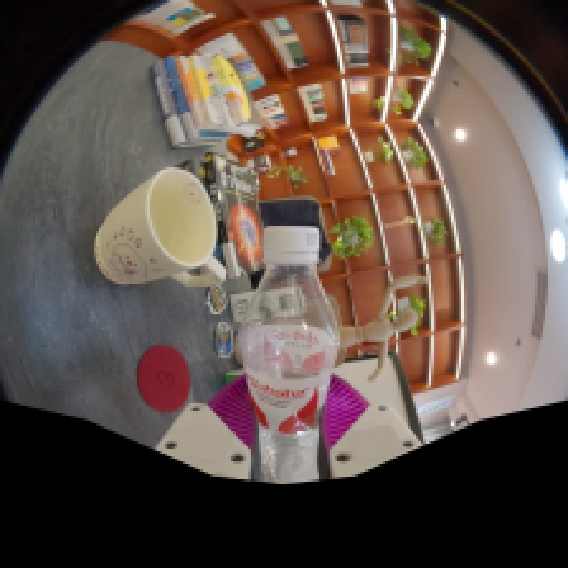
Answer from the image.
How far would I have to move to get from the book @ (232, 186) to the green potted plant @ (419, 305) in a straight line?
210.8 centimetres
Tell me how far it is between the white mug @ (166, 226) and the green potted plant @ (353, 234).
205.0 centimetres
